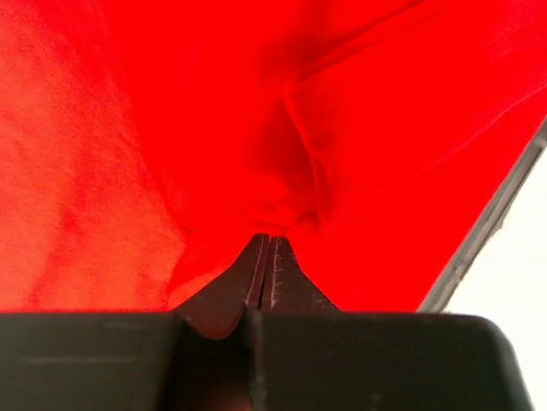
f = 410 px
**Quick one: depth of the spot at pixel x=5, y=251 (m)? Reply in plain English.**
Maybe 0.176 meters.

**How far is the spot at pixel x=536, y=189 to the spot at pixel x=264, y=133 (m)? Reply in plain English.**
Roughly 0.146 meters in a straight line.

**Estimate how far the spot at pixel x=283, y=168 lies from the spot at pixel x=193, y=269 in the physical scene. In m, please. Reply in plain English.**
Somewhere around 0.065 meters.

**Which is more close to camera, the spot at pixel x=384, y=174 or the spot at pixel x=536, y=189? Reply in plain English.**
The closer one is the spot at pixel x=384, y=174.

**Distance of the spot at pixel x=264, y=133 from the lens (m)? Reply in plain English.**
Close to 0.162 meters.

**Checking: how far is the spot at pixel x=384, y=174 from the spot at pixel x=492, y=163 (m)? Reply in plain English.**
Close to 0.056 meters.

